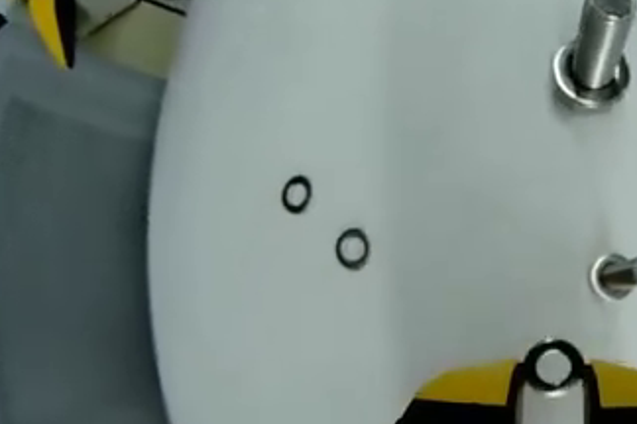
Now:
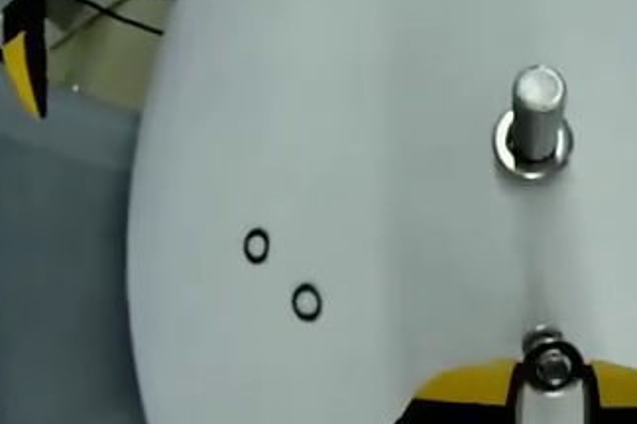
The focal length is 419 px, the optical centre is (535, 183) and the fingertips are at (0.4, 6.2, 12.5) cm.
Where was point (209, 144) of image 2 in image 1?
[244, 97]
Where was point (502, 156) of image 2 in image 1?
[561, 83]
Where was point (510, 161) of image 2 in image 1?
[570, 89]
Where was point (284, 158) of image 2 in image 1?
[325, 102]
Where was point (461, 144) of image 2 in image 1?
[511, 80]
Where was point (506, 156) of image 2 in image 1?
[565, 83]
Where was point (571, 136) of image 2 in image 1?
[626, 72]
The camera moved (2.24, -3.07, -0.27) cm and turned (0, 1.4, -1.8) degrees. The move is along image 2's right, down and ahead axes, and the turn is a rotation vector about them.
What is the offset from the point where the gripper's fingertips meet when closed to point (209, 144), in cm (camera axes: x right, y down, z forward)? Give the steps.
Match in image 1: (244, 97)
Lens distortion: too large to triangulate
Depth by eye ≈ 19.3 cm
Right of the camera ≈ -19.4 cm
Down from the camera ≈ -2.4 cm
Offset = (right, down, depth) - fingertips = (-19.4, -2.4, 19.3) - (0.4, 6.2, 12.5) = (-19.8, -8.6, 6.8) cm
Would closing now pinch that exact spot? no
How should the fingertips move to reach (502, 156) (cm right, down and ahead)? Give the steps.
Match in image 1: (561, 83)
Lens distortion: small
Corrected for the turn = (561, 83) rotated by (0, -1.4, 1.8) degrees = (554, 84)
Disparity in y = 84 - 156 = -72 px
Pixels from centre = 84 - 183 = -99 px
Depth = (focal length · move down - pixels from centre · move ahead) / disparity = (419 · (-3.07) - (-99) · (-0.27)) / (-72) = (-1286.33 - 26.73) / (-72) = -1313.06 / (-72) = 18.2 cm
Right of the camera = (x - centre x) · depth / focal length = (502 - 535) · 18.2 / 419 = -1.4 cm
Down from the camera = (y - centre y) · depth / focal length = (156 - 183) · 18.2 / 419 = -1.2 cm
Offset = (right, down, depth) - fingertips = (-1.4, -1.2, 18.2) - (0.4, 6.2, 12.5) = (-1.8, -7.4, 5.7) cm
Would closing now pinch that exact spot? no
